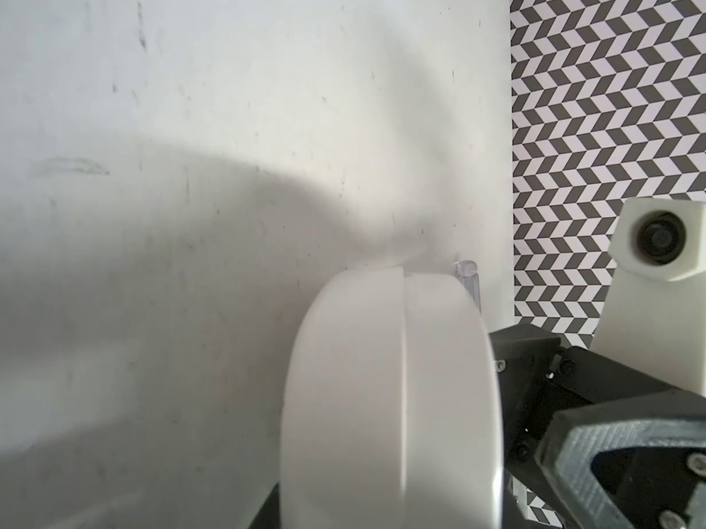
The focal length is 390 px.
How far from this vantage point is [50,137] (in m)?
0.067

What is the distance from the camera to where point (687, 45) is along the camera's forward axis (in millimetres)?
550

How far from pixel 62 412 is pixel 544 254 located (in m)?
0.703

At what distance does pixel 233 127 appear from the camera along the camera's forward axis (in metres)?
0.104

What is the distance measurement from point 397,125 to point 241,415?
6.29 inches

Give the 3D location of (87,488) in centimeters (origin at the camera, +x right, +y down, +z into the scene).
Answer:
(-5.0, 4.0, 7.3)

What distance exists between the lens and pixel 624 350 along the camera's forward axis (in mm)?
177

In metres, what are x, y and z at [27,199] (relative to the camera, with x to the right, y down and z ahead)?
(-0.054, -0.010, 0.064)

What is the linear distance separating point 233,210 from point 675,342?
0.594 ft

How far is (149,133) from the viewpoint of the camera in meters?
0.083

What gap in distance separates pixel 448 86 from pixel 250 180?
24.3 cm

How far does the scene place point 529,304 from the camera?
2.234 feet

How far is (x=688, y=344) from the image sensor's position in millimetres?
158

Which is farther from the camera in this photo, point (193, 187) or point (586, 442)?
point (586, 442)

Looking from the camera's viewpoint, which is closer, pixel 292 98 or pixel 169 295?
pixel 169 295

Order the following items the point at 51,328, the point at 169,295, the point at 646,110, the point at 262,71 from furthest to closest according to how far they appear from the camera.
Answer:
the point at 646,110 → the point at 262,71 → the point at 169,295 → the point at 51,328

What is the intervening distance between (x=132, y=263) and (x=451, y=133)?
0.281 m

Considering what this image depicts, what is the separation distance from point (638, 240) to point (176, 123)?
0.187 metres

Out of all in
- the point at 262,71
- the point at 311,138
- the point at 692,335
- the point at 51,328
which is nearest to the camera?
the point at 51,328

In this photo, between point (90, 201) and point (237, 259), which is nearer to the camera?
point (90, 201)

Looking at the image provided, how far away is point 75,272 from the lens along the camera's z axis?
70 millimetres

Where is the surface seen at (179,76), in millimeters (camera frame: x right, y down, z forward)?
(-40, -40, 90)

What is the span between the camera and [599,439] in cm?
11.8
